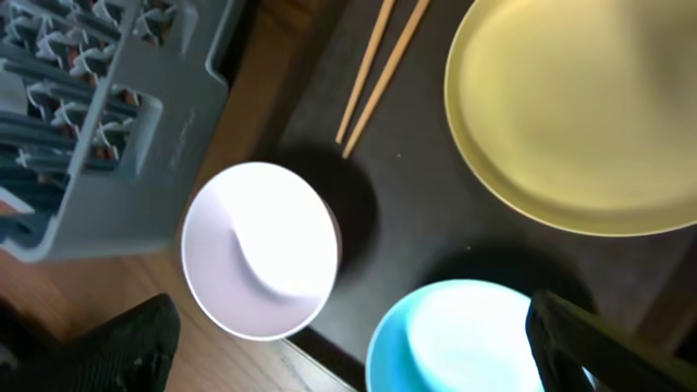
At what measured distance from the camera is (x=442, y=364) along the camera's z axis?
0.24 meters

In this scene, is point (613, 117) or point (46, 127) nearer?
point (613, 117)

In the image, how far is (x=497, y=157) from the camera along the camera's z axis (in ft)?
0.78

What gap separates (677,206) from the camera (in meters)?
0.20

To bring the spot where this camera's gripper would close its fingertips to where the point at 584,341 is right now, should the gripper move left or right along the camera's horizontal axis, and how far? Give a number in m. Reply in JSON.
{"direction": "right", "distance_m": 0.048}

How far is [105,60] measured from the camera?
0.34 meters

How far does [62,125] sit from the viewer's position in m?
0.34

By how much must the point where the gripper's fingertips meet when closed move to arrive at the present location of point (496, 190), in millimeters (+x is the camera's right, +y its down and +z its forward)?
(97, -38, 131)

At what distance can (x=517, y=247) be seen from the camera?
9.21 inches

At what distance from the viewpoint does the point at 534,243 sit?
231 mm

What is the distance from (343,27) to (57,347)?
41.6cm

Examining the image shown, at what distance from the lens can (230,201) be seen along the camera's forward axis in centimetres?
27.1

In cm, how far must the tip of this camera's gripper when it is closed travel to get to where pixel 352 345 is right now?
18.8

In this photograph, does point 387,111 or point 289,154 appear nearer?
point 387,111

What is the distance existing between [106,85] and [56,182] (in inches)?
7.47

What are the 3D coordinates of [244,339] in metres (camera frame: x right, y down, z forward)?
(-0.084, 0.121, 0.295)

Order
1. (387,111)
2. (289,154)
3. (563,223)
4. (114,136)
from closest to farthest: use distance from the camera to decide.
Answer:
(563,223) → (387,111) → (289,154) → (114,136)

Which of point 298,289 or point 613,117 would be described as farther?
point 298,289

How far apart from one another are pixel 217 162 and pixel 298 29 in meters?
0.13

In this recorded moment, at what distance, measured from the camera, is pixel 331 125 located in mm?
275

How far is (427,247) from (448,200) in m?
0.04

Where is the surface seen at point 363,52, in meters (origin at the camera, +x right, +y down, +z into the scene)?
(0.014, -0.108, 0.269)

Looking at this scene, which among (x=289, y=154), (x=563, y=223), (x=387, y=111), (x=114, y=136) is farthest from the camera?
(x=114, y=136)

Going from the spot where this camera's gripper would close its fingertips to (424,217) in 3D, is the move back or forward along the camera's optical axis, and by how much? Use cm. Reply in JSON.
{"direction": "forward", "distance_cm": 15.8}

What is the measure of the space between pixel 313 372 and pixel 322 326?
39 millimetres

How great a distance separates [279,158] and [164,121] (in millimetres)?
88

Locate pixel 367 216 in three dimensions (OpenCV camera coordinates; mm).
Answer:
(17, 16, 265)
